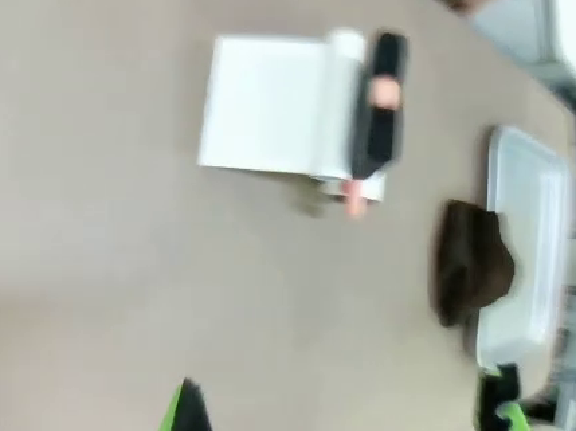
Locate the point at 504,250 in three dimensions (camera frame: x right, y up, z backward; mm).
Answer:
(273, -43, -576)

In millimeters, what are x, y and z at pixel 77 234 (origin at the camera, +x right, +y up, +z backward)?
(-143, -12, -309)

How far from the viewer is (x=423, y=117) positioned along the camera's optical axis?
1.837 feet

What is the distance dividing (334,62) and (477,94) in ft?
1.282

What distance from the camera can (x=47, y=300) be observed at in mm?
296

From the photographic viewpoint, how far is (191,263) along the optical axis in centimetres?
36.8

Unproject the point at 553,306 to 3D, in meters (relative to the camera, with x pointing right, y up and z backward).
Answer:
(0.527, -0.179, -0.859)

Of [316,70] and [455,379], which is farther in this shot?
[455,379]

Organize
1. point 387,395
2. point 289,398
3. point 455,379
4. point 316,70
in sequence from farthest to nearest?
point 455,379
point 387,395
point 289,398
point 316,70

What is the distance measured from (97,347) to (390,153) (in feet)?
0.778

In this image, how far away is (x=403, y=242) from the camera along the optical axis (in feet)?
1.775

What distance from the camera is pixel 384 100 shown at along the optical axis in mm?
283

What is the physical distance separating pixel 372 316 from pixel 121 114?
331 millimetres

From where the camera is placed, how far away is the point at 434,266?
0.585 metres

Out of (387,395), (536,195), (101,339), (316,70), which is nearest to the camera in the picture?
(101,339)

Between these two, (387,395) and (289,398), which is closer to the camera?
(289,398)

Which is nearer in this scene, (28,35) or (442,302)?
(28,35)

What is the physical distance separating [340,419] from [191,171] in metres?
0.306

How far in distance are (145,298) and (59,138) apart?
13.0 centimetres

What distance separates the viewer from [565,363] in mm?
1736

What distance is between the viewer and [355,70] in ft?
1.140

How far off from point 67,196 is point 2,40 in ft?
0.378

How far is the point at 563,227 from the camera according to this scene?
34.66 inches
